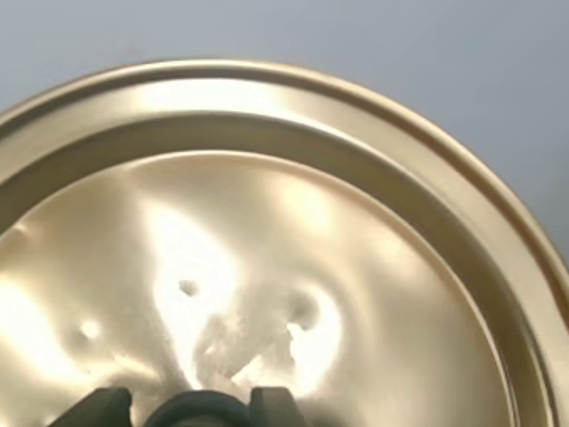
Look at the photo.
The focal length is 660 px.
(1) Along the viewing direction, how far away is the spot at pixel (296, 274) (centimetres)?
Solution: about 15.5cm
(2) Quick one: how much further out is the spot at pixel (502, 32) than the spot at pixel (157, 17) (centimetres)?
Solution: about 7.3cm
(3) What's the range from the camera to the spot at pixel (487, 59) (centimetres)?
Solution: about 39.6cm
